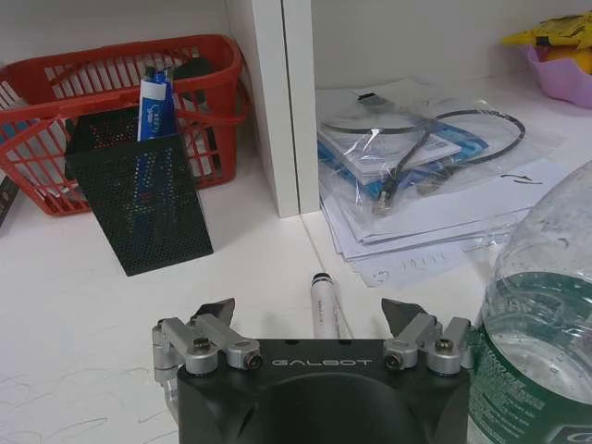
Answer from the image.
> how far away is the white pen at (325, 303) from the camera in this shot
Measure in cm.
That's 24.8 centimeters.
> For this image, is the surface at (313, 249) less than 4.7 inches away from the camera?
no
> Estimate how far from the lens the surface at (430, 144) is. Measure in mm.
It's roughly 349 millimeters from the lens.
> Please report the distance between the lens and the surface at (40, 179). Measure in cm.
It's about 32.0 centimeters away.
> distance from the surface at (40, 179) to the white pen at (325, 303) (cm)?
Looks like 27.3 centimeters.
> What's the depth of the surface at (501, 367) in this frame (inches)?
It's about 5.3 inches away.
